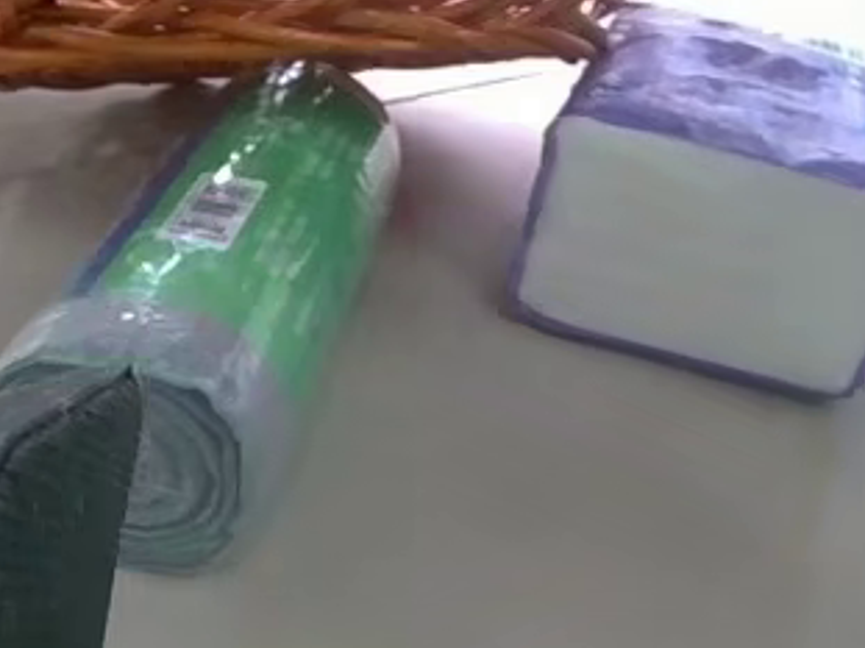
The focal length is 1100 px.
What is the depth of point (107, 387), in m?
0.09
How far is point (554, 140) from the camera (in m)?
0.25
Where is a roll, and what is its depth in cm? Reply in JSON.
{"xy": [209, 298], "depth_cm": 18.3}
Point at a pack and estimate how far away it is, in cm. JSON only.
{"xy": [732, 201], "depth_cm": 24.2}
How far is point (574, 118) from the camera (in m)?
0.24
